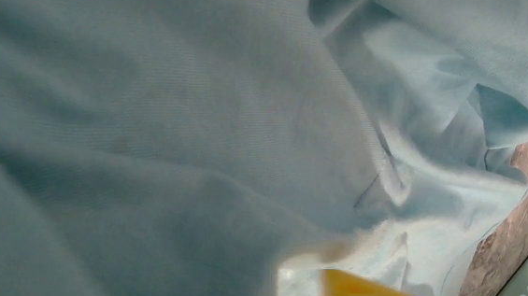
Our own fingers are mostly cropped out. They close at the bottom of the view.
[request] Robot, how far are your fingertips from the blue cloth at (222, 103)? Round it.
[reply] 5 centimeters.
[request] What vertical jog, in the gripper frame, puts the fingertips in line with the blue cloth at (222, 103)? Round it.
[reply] Up 4 centimeters.
